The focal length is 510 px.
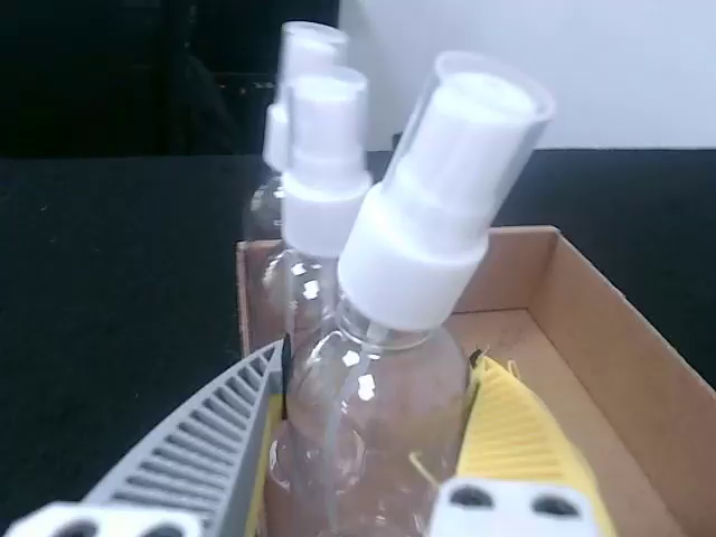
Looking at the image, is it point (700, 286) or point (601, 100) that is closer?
point (700, 286)

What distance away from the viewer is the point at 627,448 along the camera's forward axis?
0.227 m

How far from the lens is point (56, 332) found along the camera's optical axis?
25.1 centimetres

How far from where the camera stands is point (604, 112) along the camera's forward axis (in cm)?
81.1

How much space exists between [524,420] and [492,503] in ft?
0.102

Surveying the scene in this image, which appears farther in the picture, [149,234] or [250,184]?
[250,184]

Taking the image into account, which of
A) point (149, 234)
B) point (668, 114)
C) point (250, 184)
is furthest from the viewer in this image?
point (668, 114)

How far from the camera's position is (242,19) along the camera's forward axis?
4.488ft

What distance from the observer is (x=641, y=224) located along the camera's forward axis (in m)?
0.414

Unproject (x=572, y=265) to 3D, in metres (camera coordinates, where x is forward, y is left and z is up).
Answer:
(0.254, -0.114, -0.002)

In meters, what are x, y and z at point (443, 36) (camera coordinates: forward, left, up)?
(1.244, -0.242, 0.548)

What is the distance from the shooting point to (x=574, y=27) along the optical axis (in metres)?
0.854

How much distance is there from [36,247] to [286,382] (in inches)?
9.99

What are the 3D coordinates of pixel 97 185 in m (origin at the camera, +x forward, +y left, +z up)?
(0.368, 0.177, 0.055)

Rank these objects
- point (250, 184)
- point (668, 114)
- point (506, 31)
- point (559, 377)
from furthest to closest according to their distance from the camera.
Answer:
point (506, 31), point (668, 114), point (250, 184), point (559, 377)

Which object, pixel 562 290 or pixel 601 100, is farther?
pixel 601 100

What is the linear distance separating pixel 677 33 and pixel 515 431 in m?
0.791

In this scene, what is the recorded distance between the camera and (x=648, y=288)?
344mm

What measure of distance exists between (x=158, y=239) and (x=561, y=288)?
0.787ft

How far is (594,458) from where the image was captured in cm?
22.2

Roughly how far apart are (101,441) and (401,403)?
0.158 m

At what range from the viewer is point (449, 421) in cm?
10.7

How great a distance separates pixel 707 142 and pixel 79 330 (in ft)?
2.455
